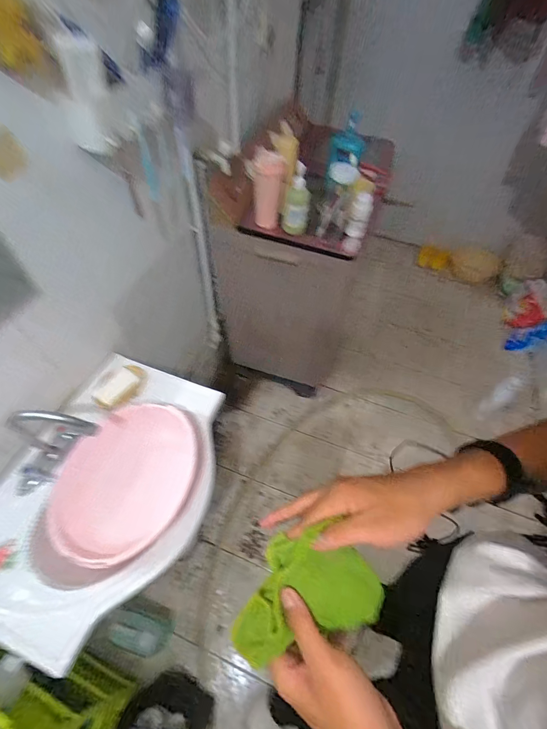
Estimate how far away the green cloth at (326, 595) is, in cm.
29.4
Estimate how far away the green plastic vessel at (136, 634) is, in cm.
106.3
